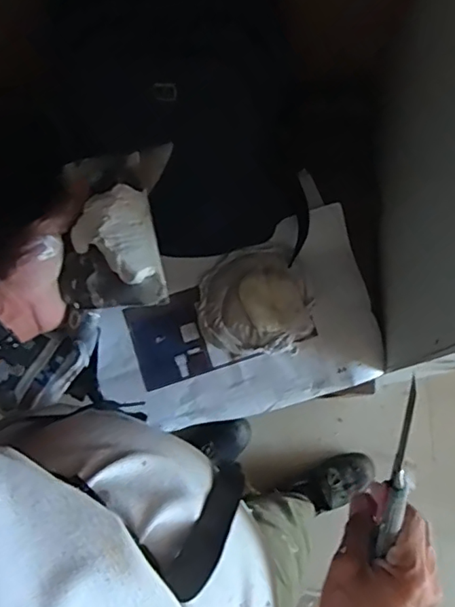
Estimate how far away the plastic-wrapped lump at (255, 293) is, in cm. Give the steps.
Opposite edges: (195, 303), (312, 303)
Physical span ≈ 20.0 cm
Span in pixels = 312 - 195 = 117 px
Focal length ≈ 540 px
Depth = focal length × physical span / span in pixels = 540 × 20.0 / 117 = 92.3 cm
